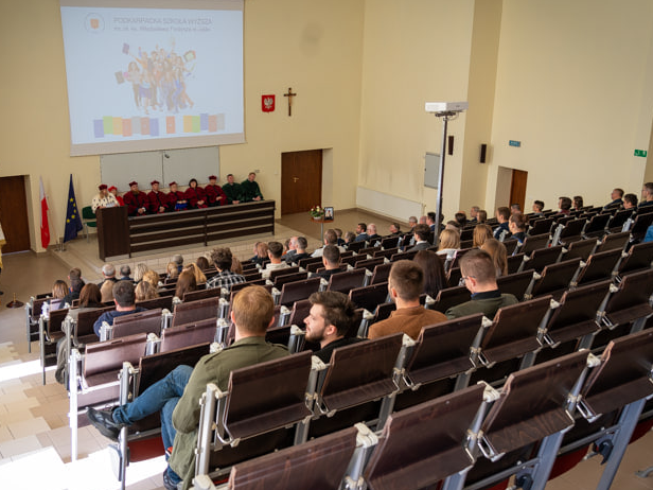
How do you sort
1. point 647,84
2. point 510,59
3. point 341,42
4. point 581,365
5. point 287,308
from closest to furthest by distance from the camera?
point 581,365 < point 287,308 < point 647,84 < point 510,59 < point 341,42

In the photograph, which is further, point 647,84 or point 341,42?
point 341,42

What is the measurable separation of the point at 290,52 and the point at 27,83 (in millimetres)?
5962

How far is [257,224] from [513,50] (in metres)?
6.43

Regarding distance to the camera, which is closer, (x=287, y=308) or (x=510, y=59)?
(x=287, y=308)

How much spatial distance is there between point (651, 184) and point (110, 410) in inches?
317

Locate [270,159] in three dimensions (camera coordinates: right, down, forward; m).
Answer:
(-1.35, -2.05, 16.21)

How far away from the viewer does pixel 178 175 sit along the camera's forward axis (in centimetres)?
1495

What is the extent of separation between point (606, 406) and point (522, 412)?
1.49ft

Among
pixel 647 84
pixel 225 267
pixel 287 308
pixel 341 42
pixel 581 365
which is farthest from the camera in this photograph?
pixel 341 42

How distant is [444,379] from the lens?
3.68m

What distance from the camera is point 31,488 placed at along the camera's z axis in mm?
4473

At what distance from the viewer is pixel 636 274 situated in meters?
4.38

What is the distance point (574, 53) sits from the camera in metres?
12.7

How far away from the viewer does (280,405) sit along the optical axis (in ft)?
9.95

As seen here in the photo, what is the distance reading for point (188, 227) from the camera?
14142 millimetres

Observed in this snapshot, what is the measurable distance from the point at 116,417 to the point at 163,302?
264 centimetres

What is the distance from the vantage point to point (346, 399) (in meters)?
3.20

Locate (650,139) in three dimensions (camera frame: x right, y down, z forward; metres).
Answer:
(5.28, -1.72, 11.45)

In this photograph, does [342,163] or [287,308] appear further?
[342,163]

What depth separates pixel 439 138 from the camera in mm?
15129

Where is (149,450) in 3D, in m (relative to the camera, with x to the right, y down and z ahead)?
(-1.05, 1.22, 3.89)

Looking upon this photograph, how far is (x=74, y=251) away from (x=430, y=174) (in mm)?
7901
